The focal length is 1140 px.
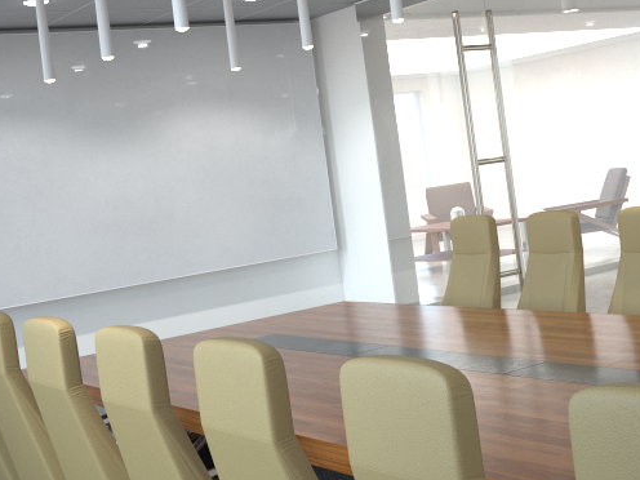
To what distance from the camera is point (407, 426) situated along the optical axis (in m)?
2.53

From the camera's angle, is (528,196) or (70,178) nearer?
(528,196)

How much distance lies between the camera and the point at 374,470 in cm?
267

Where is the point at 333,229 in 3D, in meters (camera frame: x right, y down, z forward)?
(0.15, -0.12, 12.40)

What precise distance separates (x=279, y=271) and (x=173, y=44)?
2.63m

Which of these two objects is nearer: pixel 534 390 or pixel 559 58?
pixel 534 390

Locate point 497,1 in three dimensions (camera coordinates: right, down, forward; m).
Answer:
(1.55, -2.08, 9.81)

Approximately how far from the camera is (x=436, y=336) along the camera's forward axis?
608 cm

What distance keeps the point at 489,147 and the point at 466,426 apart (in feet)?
26.2

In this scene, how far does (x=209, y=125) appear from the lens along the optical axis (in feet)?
38.2

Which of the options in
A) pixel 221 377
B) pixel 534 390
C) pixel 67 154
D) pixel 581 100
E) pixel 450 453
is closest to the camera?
pixel 450 453

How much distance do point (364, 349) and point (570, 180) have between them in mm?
3985

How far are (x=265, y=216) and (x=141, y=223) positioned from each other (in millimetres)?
1351

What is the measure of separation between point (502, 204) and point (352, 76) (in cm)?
261

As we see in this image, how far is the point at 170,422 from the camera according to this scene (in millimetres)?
3814

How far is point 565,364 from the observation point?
483 centimetres

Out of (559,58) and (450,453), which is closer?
(450,453)

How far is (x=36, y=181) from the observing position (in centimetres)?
1075

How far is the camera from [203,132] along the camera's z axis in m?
11.6

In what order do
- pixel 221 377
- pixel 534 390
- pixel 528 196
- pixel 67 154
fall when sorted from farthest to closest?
pixel 67 154 → pixel 528 196 → pixel 534 390 → pixel 221 377

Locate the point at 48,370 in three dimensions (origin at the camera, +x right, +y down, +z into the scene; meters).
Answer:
(-1.05, 0.50, 4.60)

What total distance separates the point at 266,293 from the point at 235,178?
1289 mm

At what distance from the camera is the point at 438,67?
1066cm
